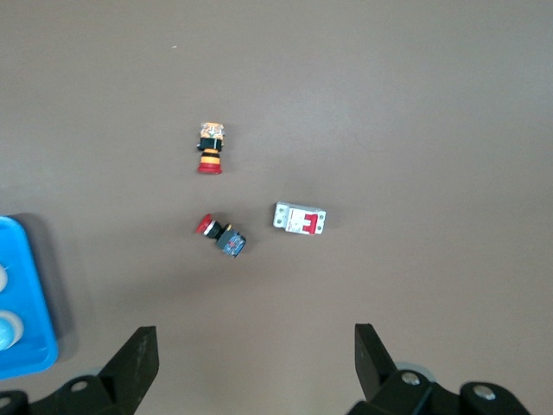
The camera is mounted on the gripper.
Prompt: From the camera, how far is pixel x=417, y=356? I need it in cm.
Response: ~61.6 cm

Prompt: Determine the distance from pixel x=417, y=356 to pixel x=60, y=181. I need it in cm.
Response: ~69.2 cm

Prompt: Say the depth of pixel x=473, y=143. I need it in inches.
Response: ~22.3 in

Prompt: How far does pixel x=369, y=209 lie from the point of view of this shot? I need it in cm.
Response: ~57.2 cm

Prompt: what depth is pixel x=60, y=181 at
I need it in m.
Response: ~0.535 m

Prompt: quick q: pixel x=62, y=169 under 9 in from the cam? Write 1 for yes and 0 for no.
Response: 0

